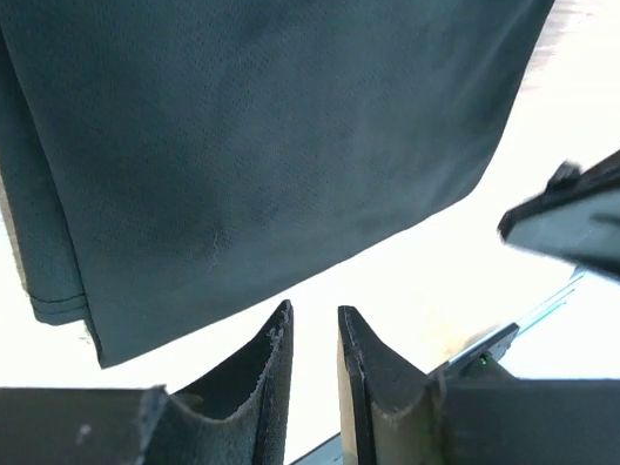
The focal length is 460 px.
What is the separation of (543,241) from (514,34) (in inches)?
4.23

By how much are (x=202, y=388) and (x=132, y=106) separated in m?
0.09

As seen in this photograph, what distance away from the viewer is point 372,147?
0.695 ft

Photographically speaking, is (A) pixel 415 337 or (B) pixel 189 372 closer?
(B) pixel 189 372

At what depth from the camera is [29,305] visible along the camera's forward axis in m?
0.17

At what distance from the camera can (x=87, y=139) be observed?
135mm

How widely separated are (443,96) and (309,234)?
0.09 metres

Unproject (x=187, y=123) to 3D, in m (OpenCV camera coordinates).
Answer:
(-0.039, -0.035, 0.151)

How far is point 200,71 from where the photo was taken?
14.5cm

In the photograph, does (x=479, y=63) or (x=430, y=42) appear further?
(x=479, y=63)

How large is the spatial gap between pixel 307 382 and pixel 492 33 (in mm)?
250

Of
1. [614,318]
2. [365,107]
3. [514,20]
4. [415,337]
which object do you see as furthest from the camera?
[614,318]

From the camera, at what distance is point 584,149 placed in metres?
0.42

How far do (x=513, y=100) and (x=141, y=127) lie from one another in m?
0.22

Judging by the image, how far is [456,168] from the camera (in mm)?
274

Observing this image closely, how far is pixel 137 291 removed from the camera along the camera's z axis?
0.583 ft

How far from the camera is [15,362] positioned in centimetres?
17.4

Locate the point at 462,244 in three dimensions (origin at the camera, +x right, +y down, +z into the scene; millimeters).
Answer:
(124, 10, 370)

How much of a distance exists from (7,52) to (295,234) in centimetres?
12.5

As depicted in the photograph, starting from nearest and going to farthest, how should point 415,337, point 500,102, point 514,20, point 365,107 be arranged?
point 365,107 < point 514,20 < point 500,102 < point 415,337

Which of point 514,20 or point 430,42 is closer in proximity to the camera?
point 430,42

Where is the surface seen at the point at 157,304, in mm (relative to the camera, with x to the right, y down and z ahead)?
(-62, 30, 189)

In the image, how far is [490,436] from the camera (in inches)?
1.22
